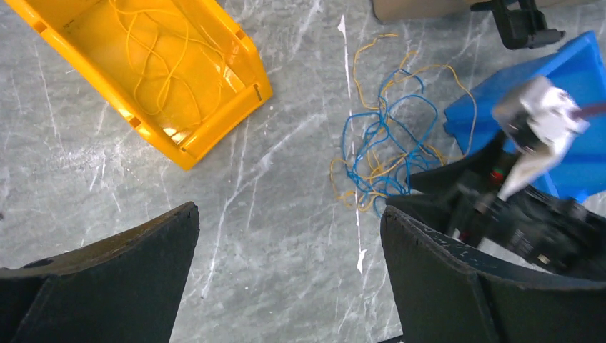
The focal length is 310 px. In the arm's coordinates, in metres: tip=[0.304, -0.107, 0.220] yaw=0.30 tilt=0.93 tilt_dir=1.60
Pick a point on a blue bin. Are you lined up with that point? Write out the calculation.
Blue bin: pixel (573, 67)
Going straight down, the gripper lands at: (234, 187)
Offset right in the picture: about 0.402 m
Offset up in the picture: about 0.153 m
Picture right, in the arm's axes = (cos(yaw), sin(yaw)) = (cos(0.30), sin(0.30)) = (0.955, 0.296)
Picture up, in the arm's axes = (-sin(yaw), cos(yaw)) = (-0.296, 0.955)
Move = offset right * picture right + offset up * picture up = 0.402 * (0.955, 0.296) + 0.153 * (-0.296, 0.955) = (0.339, 0.265) m
New position = tip + move = (0.304, -0.107) + (0.339, 0.265) = (0.643, 0.158) m
Length of the move = sqrt(0.339^2 + 0.265^2) = 0.430 m
Lined up (within 0.02 m)? 0.430 >= 0.02, so no
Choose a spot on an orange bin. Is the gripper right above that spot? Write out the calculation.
Orange bin: pixel (163, 53)
Going straight down, the gripper lands at: (234, 187)
Offset right in the picture: about -0.075 m
Offset up in the picture: about 0.137 m
Picture right, in the arm's axes = (cos(yaw), sin(yaw)) = (cos(0.30), sin(0.30)) = (0.955, 0.296)
Picture up, in the arm's axes = (-sin(yaw), cos(yaw)) = (-0.296, 0.955)
Move = offset right * picture right + offset up * picture up = -0.075 * (0.955, 0.296) + 0.137 * (-0.296, 0.955) = (-0.112, 0.109) m
New position = tip + move = (0.304, -0.107) + (-0.112, 0.109) = (0.192, 0.002) m
Length of the move = sqrt((-0.112)^2 + 0.109^2) = 0.156 m
Lined up (within 0.02 m)? 0.156 >= 0.02, so no
